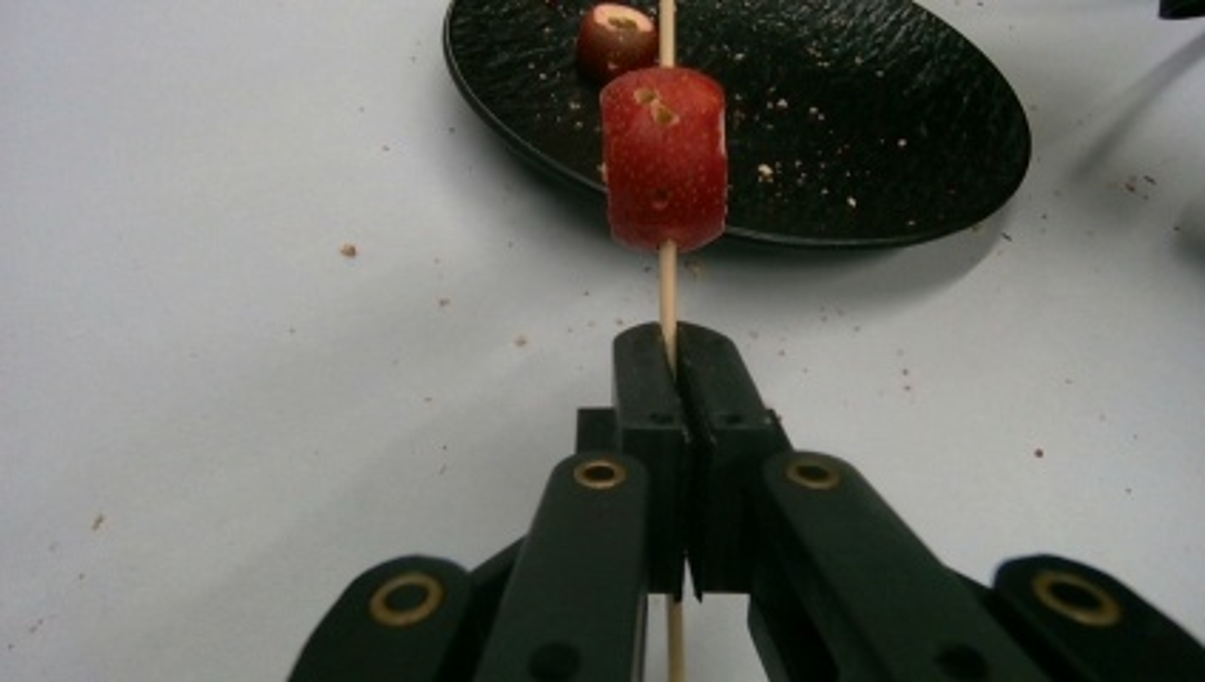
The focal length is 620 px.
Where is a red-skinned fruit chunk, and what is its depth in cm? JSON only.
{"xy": [663, 160], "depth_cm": 8.7}
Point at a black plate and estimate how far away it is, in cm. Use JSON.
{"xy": [882, 129], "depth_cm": 22.3}
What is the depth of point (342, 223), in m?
0.177
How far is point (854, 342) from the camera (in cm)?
17.2
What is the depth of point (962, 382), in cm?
16.7
